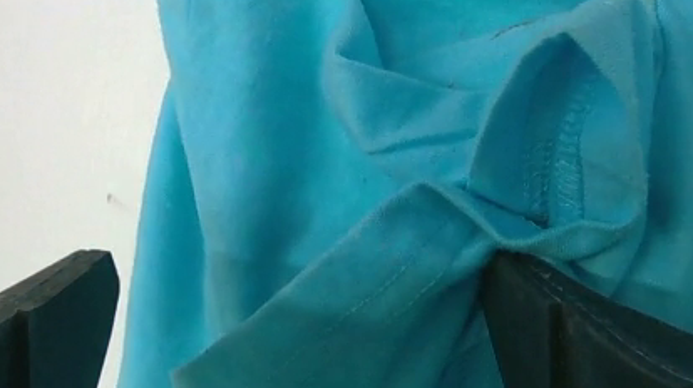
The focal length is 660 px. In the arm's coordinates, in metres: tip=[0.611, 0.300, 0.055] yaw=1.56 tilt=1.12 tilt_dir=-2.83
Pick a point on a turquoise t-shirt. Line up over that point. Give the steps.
Turquoise t-shirt: pixel (467, 29)
Going straight down, the gripper lands at: (311, 262)
Offset right in the picture ≈ 0.033 m
Offset up in the picture ≈ 0.055 m
Picture right, in the arm's axes = (cos(yaw), sin(yaw)) = (cos(1.56), sin(1.56)) = (0.011, 1.000)
Picture up, in the arm's axes = (-sin(yaw), cos(yaw)) = (-1.000, 0.011)
Move = offset right × picture right + offset up × picture up = 0.033 × (0.011, 1.000) + 0.055 × (-1.000, 0.011) = (-0.055, 0.034) m
Target = tip + move = (0.611, 0.300) + (-0.055, 0.034) = (0.556, 0.334) m
Length of the move = √((-0.055)² + 0.034²) = 0.065 m
Lined up before moving (within 0.02 m)? 0.065 ≥ 0.02, so no
